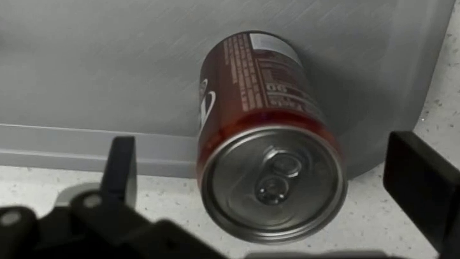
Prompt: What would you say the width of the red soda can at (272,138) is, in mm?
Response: Around 48 mm across.

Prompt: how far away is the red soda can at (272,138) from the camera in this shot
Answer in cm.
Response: Estimated at 16.6 cm.

